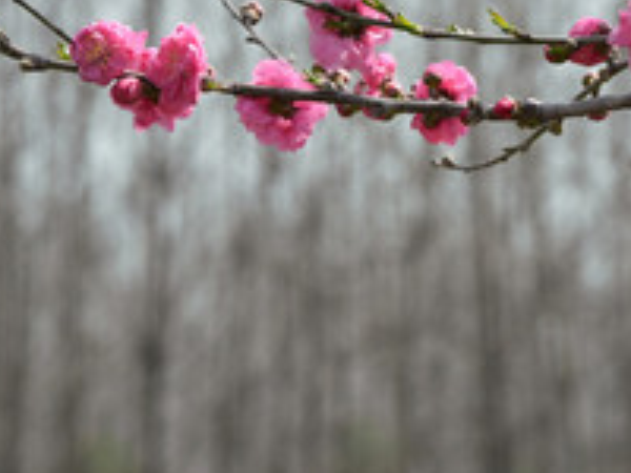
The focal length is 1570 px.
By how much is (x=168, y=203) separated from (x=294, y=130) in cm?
1045

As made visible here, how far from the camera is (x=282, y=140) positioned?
192cm

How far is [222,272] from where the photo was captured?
19769 mm

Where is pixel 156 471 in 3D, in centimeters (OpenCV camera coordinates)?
(-123, 183, 1240)

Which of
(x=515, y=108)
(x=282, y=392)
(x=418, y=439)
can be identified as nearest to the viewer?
(x=515, y=108)

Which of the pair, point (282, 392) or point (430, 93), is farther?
point (282, 392)

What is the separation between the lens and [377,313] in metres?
16.8

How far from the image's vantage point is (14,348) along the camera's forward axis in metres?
15.4

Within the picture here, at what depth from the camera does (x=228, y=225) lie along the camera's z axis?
62.2 ft

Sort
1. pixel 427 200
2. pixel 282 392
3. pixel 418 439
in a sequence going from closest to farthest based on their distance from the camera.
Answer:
1. pixel 427 200
2. pixel 282 392
3. pixel 418 439

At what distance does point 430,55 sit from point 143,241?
3293mm

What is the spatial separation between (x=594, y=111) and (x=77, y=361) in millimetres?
12927

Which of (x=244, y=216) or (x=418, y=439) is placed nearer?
(x=244, y=216)

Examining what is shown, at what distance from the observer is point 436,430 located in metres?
21.8

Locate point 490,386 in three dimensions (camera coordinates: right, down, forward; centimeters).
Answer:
(130, 111, 1157)

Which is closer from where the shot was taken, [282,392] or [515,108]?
[515,108]

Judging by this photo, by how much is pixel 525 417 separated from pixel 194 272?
484cm

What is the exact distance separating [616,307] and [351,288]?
3106 millimetres

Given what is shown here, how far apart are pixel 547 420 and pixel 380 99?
39.6 ft

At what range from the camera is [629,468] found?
16816 millimetres

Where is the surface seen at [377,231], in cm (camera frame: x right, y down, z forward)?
(63, -5, 1598)

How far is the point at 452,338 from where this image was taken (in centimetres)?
1598

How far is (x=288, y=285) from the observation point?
15.0 meters
